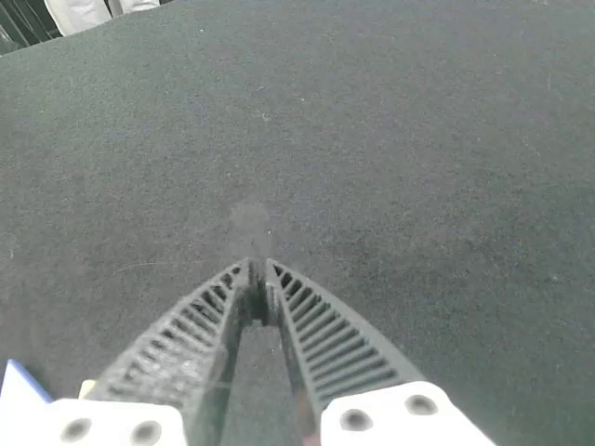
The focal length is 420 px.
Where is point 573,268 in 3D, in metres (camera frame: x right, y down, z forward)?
(0.131, 0.024, 0.197)

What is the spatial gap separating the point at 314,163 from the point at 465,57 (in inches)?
5.10

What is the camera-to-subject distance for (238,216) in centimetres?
23.1

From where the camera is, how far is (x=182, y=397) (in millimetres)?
81

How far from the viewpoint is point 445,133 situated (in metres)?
0.25

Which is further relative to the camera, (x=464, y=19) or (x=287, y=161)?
(x=464, y=19)

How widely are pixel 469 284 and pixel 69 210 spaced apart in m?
0.22

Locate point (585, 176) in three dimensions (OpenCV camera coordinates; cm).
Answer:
(15.4, -2.1, 22.2)

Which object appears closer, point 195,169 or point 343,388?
point 343,388

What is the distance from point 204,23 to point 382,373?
314 mm

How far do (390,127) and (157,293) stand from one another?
0.16m

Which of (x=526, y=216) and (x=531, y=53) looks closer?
(x=526, y=216)

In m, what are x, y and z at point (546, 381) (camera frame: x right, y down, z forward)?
(0.104, 0.068, 0.173)

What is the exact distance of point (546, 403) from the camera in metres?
0.17

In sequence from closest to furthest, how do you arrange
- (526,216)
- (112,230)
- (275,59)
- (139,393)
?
(139,393) → (526,216) → (112,230) → (275,59)

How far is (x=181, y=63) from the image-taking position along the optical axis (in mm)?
305

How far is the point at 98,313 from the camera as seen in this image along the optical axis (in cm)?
20.9

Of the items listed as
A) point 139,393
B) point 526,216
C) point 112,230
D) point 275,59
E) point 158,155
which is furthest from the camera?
point 275,59

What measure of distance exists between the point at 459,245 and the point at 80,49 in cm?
30.8

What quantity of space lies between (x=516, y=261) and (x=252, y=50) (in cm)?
22.1

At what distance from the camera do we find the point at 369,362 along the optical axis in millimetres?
89

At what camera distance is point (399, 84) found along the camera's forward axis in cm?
27.2

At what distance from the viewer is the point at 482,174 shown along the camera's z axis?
0.23 meters
